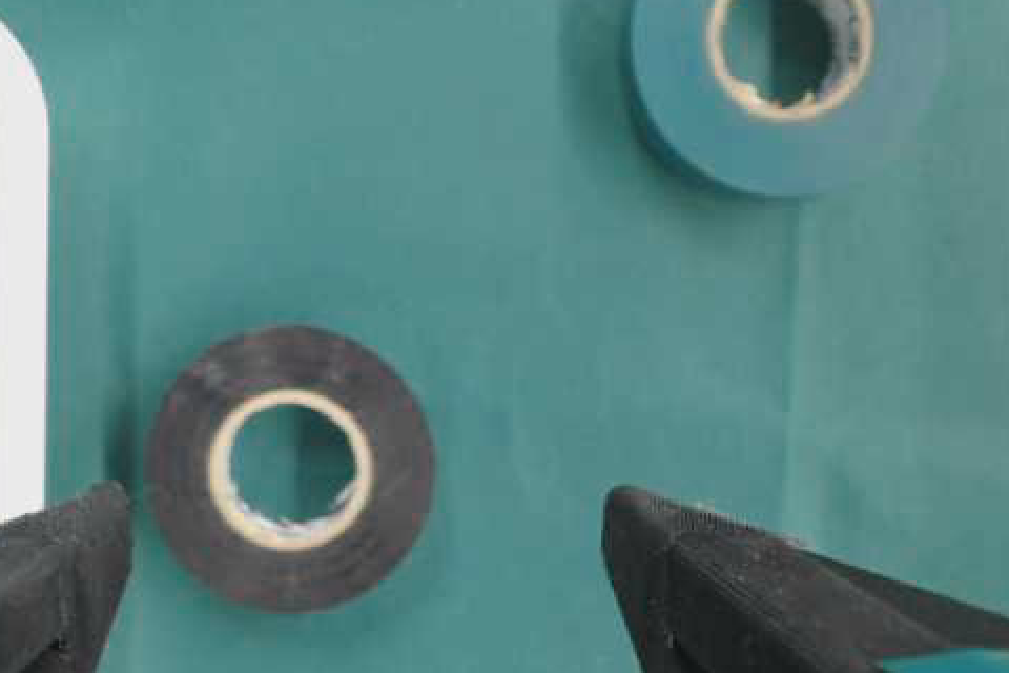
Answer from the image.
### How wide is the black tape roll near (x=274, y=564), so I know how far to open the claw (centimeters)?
6.6

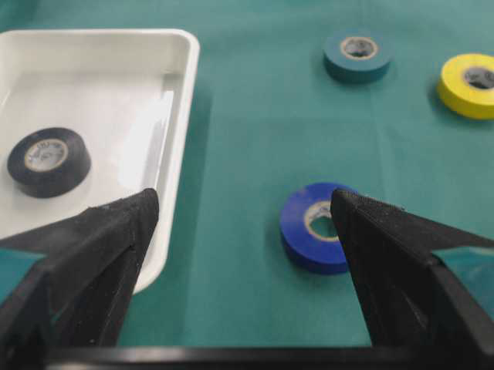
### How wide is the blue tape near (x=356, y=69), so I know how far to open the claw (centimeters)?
6.7

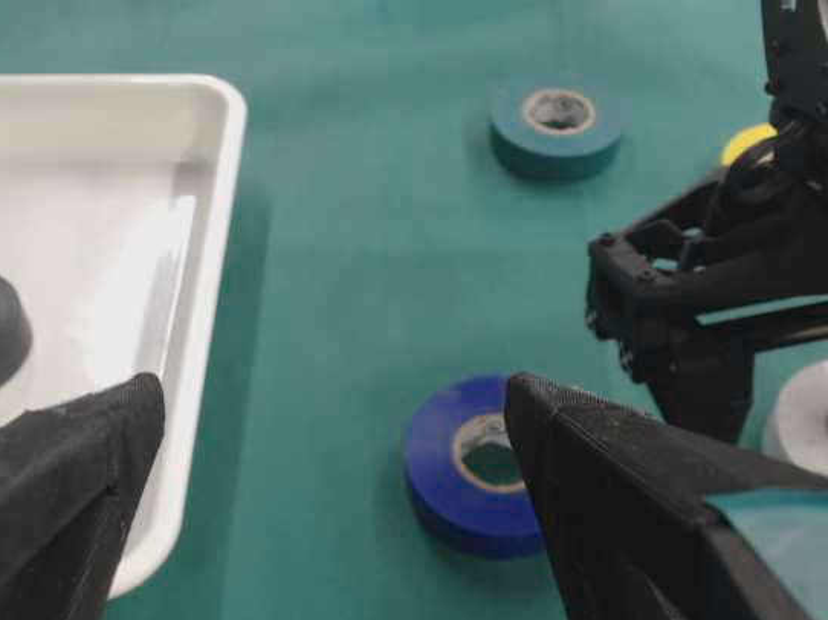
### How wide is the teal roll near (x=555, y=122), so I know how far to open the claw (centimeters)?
6.7

